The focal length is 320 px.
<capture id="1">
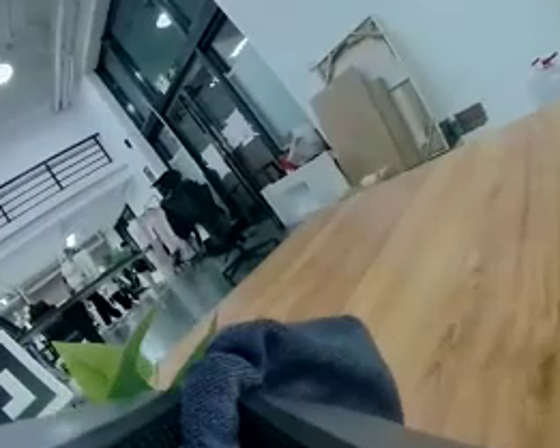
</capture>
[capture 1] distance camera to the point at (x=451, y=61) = 7.6ft.
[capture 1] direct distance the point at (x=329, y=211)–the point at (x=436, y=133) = 6.2ft.
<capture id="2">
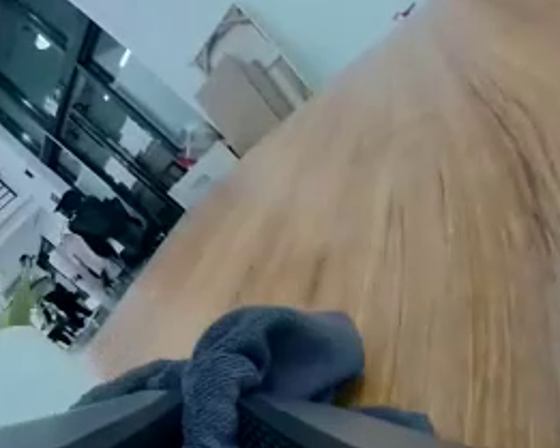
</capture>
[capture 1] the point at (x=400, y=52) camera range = 8.2ft.
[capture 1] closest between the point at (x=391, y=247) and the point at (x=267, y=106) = The point at (x=391, y=247).
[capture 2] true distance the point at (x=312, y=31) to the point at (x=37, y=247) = 25.4ft.
